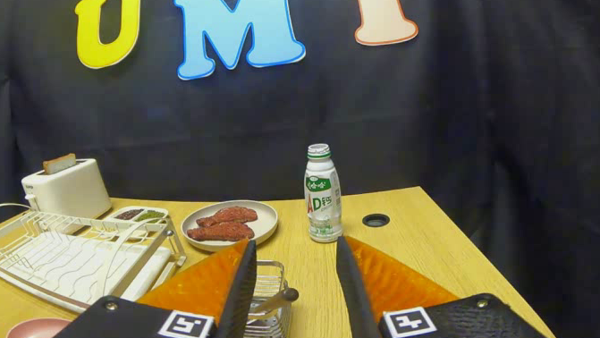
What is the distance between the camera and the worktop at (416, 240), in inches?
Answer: Around 19.0 in.
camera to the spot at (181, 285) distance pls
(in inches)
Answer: It's 4.0 in away.
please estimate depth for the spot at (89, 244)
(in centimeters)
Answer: I'd estimate 47.9 cm.
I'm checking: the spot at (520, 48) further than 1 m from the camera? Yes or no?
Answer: no
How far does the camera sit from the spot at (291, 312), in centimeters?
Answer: 34.4 cm, roughly.
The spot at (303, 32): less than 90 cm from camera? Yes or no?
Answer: yes
